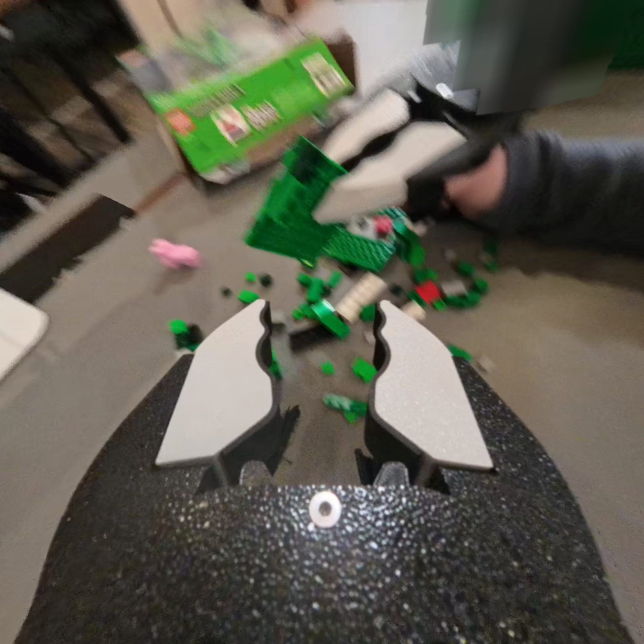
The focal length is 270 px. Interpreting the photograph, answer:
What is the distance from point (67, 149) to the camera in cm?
224.0

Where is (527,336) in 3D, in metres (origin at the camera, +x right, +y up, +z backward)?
(0.150, -0.010, -0.197)

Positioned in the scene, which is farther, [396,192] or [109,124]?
[109,124]

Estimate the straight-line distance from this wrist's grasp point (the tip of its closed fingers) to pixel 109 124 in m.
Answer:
2.084

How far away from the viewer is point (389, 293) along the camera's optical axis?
0.773 ft

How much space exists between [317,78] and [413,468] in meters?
0.427

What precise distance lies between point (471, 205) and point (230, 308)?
8.73 inches

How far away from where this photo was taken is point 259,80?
0.322 metres

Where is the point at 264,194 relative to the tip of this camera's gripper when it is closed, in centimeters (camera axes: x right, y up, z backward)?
(-7.1, 14.8, -18.9)

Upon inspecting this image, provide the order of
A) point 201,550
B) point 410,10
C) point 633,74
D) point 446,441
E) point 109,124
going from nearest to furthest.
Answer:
point 201,550, point 446,441, point 633,74, point 410,10, point 109,124

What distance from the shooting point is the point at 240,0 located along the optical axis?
1.797m

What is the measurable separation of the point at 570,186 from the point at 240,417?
0.256 metres

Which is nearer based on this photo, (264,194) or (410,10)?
(264,194)

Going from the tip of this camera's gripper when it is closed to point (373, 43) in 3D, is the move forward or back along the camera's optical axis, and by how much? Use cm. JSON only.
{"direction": "forward", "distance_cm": 33.4}

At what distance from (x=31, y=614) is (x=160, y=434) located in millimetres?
31

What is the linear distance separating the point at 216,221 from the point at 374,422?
1.064ft

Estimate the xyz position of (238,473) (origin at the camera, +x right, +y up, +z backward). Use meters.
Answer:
(-0.021, -0.038, -0.067)

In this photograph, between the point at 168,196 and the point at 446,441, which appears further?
the point at 168,196

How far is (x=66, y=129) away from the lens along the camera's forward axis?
7.973 feet

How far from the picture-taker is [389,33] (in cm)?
48.7

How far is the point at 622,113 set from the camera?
11.33 inches

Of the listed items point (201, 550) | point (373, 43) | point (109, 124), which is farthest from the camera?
point (109, 124)

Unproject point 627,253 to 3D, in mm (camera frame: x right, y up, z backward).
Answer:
(240, 54, -212)

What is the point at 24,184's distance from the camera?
165.1 cm

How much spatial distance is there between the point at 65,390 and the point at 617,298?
0.462 metres

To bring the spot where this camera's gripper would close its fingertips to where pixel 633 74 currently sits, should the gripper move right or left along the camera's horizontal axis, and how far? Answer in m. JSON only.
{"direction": "right", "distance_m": 0.362}

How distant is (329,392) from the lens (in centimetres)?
20.4
